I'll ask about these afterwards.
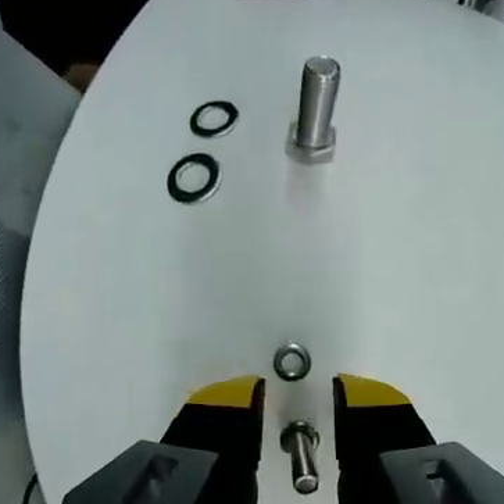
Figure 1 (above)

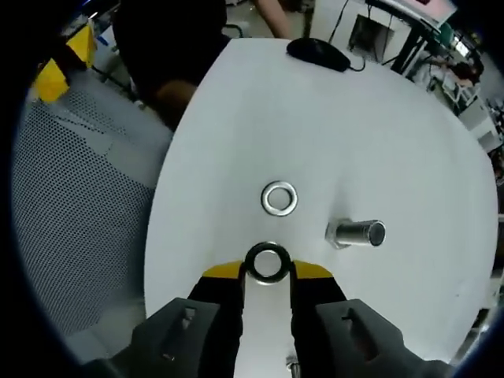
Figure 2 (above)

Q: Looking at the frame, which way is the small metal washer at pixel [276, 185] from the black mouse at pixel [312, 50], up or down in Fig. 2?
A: Down
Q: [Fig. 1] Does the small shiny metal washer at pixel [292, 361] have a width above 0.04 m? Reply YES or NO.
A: NO
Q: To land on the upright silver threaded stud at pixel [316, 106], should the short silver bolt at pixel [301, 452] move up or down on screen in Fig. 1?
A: Up
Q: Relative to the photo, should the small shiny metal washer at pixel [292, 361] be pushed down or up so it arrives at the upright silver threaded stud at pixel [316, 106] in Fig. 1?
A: Up
